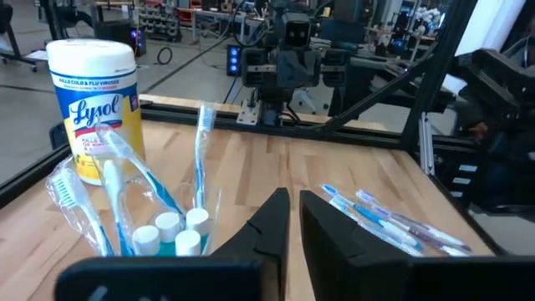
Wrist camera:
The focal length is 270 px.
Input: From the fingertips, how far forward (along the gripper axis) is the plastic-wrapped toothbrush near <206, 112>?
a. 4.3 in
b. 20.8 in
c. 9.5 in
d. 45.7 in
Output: c
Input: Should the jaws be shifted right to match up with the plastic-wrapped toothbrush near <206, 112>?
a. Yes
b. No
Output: b
